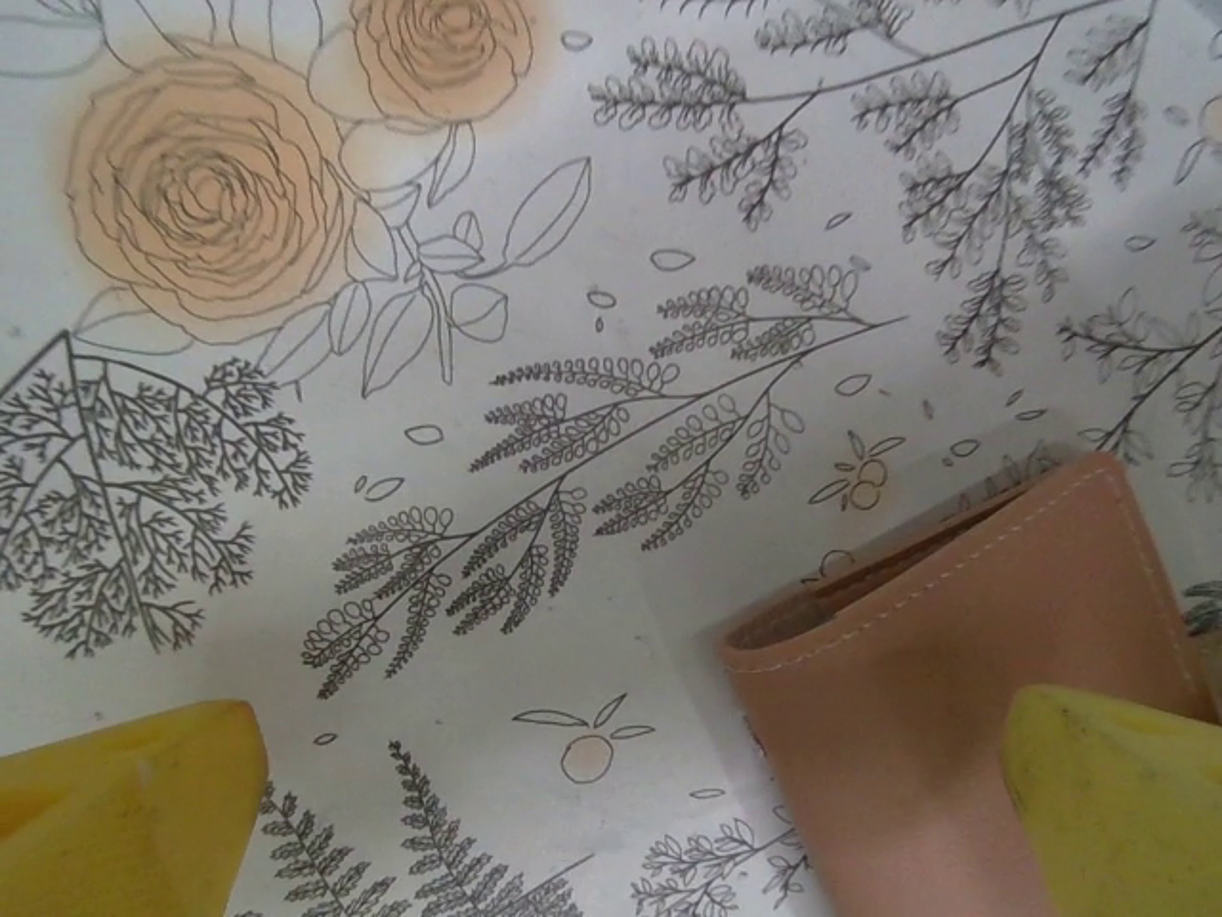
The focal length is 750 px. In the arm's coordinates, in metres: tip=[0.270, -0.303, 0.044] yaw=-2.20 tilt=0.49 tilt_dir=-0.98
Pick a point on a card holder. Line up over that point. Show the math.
Card holder: pixel (936, 669)
Where the gripper would land: (600, 674)
Error right in the image: about 0.048 m
Error up in the image: about 0.002 m
Image right, in the arm's axes = (cos(yaw), sin(yaw)) = (cos(-2.20), sin(-2.20)) = (-0.589, -0.808)
Image up, in the arm's axes = (-sin(yaw), cos(yaw)) = (0.808, -0.589)
Move = error right * image right + error up * image up = 0.048 * (-0.589, -0.808) + 0.002 * (0.808, -0.589) = (-0.027, -0.040) m
New position = tip + move = (0.270, -0.303) + (-0.027, -0.040) = (0.243, -0.343) m
Distance to move = sqrt((-0.027)^2 + (-0.040)^2) = 0.048 m
Lined up before the move (within 0.02 m)? 0.048 >= 0.02, so no
